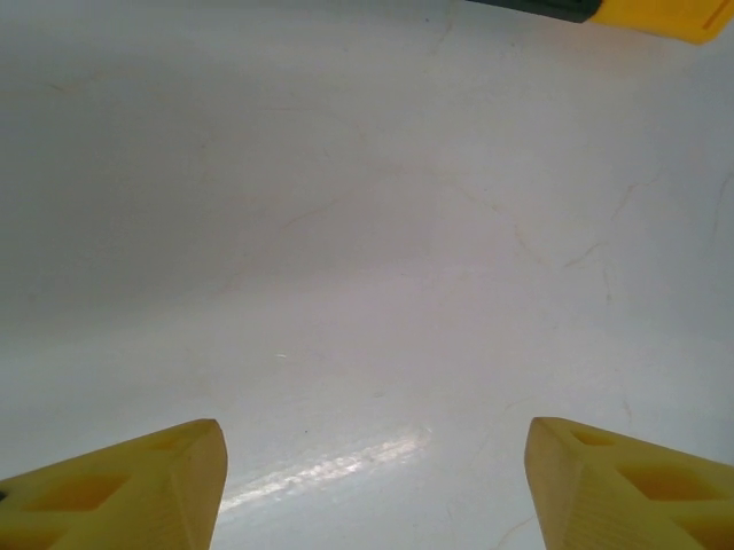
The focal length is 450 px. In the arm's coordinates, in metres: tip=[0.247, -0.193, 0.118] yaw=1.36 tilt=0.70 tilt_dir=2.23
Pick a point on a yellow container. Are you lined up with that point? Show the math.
Yellow container: at (694, 22)
Going straight down, the gripper lands at: (255, 375)
Gap right in the image ≈ 0.254 m
Gap up in the image ≈ 0.198 m
Image right, in the arm's axes = (cos(yaw), sin(yaw)) = (cos(1.36), sin(1.36)) = (0.209, 0.978)
Image up, in the arm's axes = (-sin(yaw), cos(yaw)) = (-0.978, 0.209)
Move = gap right × image right + gap up × image up = 0.254 × (0.209, 0.978) + 0.198 × (-0.978, 0.209) = (-0.141, 0.290) m
Target = tip + move = (0.247, -0.193) + (-0.141, 0.290) = (0.106, 0.097) m
Distance to move = √((-0.141)² + 0.290²) = 0.322 m
Lined up (within 0.02 m)? 0.322 ≥ 0.02, so no
